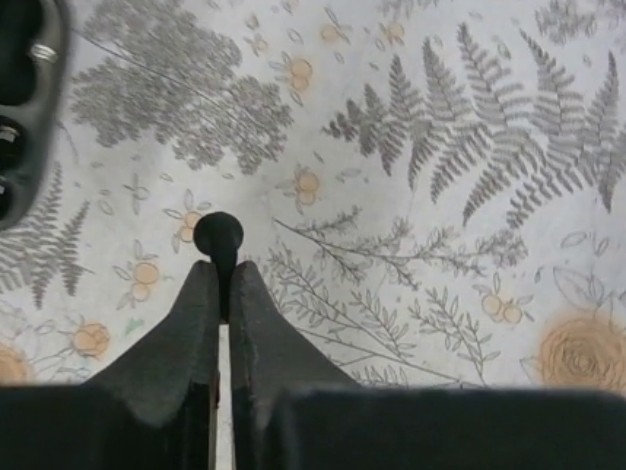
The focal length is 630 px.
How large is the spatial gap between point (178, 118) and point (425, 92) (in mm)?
127

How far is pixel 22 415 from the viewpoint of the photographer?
3.2 centimetres

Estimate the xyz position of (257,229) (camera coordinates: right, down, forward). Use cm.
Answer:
(-2.9, -0.3, 32.0)

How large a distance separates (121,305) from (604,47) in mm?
274

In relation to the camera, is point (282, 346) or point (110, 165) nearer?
point (282, 346)

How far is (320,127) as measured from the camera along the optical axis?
32.4 centimetres

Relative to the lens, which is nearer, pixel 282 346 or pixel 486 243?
pixel 282 346

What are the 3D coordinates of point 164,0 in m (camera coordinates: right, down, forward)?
(-0.081, -0.128, 0.331)

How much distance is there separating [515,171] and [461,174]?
26 millimetres

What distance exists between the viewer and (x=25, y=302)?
1.041ft

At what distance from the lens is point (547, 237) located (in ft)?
1.047

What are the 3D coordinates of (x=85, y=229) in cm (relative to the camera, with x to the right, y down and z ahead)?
(-12.0, -0.2, 32.1)

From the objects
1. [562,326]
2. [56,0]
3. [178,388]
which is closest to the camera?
[178,388]

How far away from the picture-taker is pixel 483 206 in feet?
1.052

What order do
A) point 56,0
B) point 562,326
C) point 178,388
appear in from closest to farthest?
1. point 178,388
2. point 56,0
3. point 562,326

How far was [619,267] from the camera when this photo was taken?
1.043 feet

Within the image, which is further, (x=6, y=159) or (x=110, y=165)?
(x=110, y=165)

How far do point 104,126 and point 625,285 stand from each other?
26.9cm

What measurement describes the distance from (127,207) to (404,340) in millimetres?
154

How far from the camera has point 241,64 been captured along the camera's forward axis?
0.327 meters

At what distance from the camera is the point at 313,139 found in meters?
0.324

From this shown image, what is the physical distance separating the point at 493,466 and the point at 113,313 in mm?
306

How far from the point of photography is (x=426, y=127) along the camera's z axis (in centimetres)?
32.4
